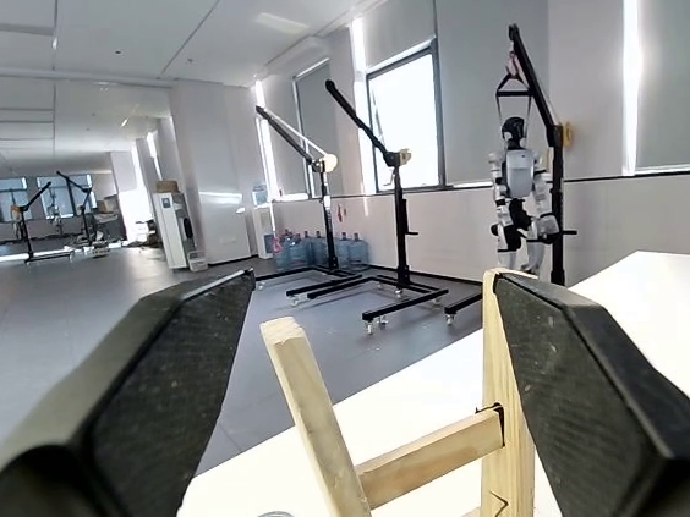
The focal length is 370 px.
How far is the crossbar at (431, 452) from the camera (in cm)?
20.3
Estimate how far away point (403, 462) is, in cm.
18.2
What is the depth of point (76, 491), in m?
0.052
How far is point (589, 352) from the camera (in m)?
0.063
